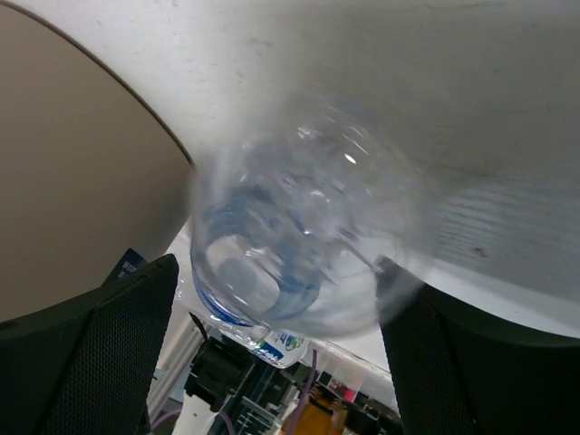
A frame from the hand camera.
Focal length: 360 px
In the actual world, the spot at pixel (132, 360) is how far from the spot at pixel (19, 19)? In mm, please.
about 156 millimeters

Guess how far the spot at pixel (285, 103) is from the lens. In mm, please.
about 117 millimeters

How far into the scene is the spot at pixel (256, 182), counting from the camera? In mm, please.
about 154 millimeters

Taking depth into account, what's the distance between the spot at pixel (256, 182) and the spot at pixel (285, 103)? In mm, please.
about 45 millimeters

